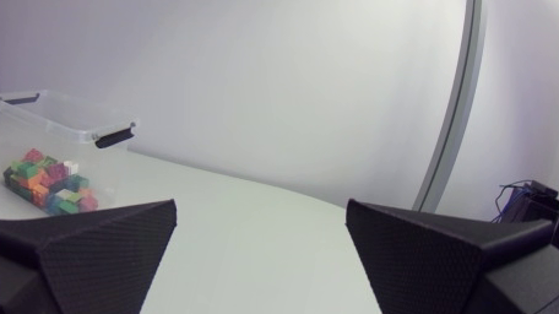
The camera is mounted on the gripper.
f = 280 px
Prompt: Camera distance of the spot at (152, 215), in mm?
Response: Looks like 79 mm.

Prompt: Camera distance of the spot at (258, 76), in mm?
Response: Looks like 759 mm.

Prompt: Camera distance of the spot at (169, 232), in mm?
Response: Looks like 93 mm.

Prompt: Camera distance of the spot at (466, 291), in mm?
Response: Looks like 44 mm.

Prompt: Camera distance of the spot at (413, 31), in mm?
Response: Looks like 772 mm.

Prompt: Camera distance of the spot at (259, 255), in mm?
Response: Looks like 481 mm.

